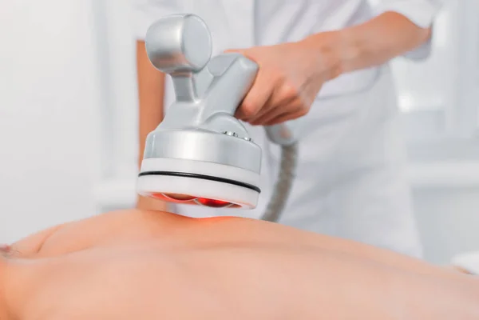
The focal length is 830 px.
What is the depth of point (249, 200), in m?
0.761
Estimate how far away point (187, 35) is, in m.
0.724
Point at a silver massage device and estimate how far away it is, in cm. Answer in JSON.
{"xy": [207, 126], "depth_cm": 75.6}
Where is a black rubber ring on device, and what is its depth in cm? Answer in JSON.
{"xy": [200, 178], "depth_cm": 73.0}
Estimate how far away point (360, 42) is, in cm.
104.1
